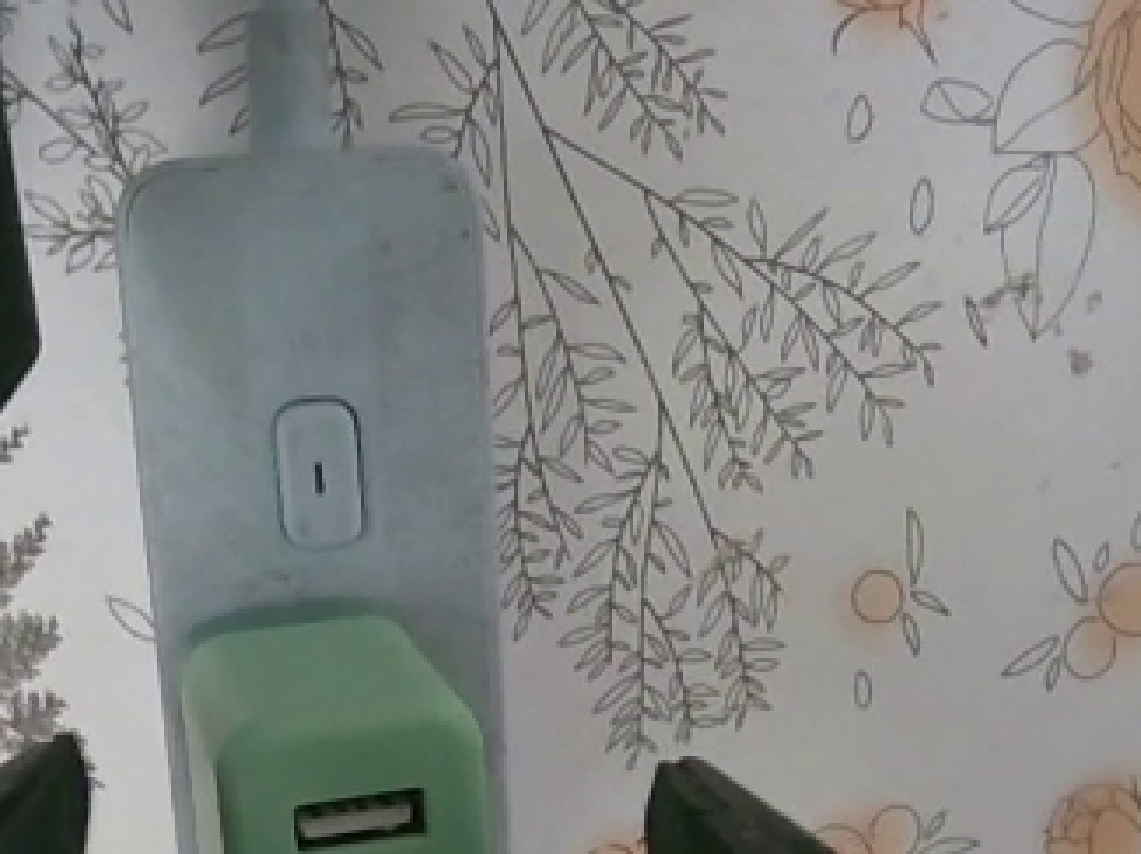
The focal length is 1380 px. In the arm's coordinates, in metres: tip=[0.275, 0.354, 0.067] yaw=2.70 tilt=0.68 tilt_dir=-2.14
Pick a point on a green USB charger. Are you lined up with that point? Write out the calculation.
Green USB charger: at (334, 820)
Where the gripper would land if lowered straight down: (365, 780)
Gap right in the picture ≈ -0.004 m
Gap up in the picture ≈ 0.002 m
Picture right, in the arm's axes = (cos(yaw), sin(yaw)) = (cos(2.70), sin(2.70)) = (-0.904, 0.427)
Picture up, in the arm's axes = (-sin(yaw), cos(yaw)) = (-0.427, -0.904)
Move = gap right × picture right + gap up × picture up = -0.004 × (-0.904, 0.427) + 0.002 × (-0.427, -0.904) = (0.003, -0.004) m
Target = tip + move = (0.275, 0.354) + (0.003, -0.004) = (0.278, 0.350) m
Distance to move = √(0.003² + (-0.004)²) = 0.005 m
Lined up (within 0.02 m)? 0.005 < 0.02, so yes
